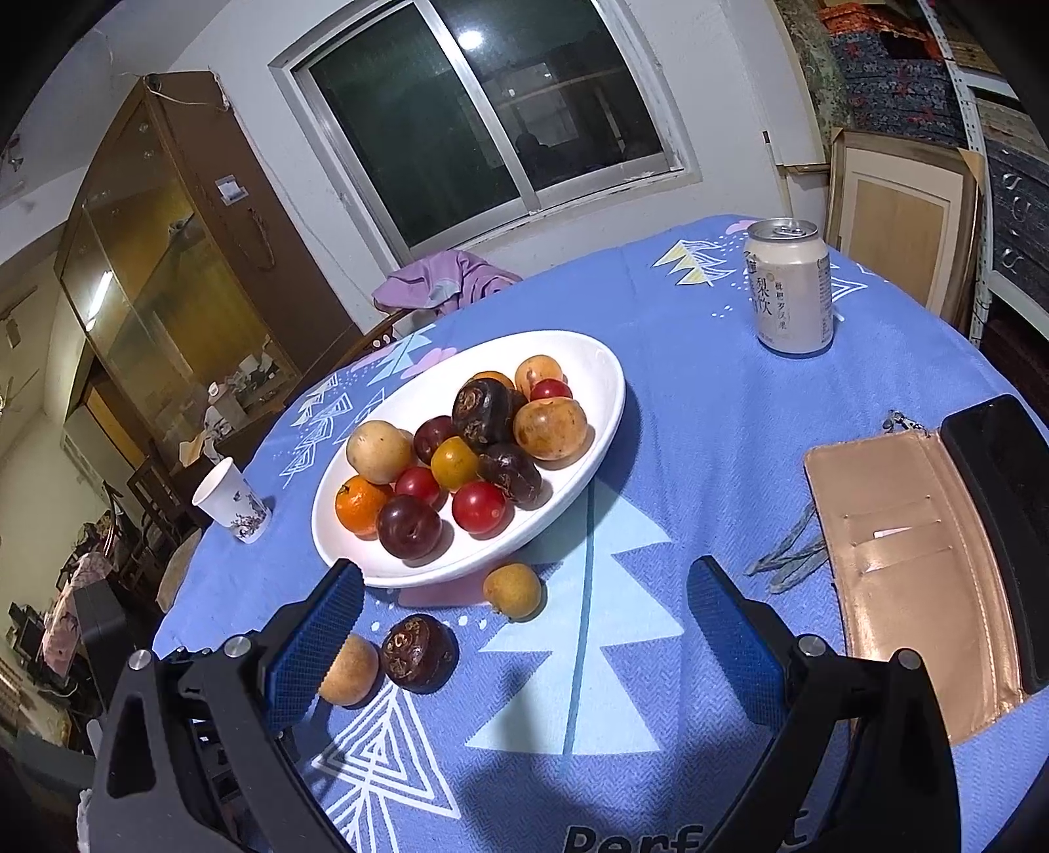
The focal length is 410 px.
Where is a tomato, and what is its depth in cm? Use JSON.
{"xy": [478, 504], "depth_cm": 22.5}
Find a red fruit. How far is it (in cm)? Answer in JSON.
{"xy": [417, 481], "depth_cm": 26.3}
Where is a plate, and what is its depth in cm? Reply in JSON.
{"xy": [588, 362], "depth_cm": 30.0}
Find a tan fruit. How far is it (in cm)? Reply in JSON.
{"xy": [347, 682], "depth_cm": 17.7}
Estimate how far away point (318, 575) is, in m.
0.286
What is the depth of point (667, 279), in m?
0.404
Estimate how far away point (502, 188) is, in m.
1.241
